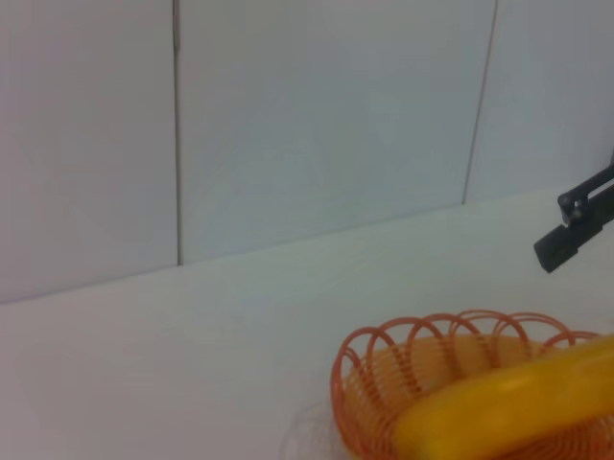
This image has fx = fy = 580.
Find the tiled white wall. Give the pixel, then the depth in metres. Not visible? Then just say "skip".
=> (317,115), 0.53 m
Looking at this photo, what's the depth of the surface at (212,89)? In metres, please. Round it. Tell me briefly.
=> Approximately 0.46 m.
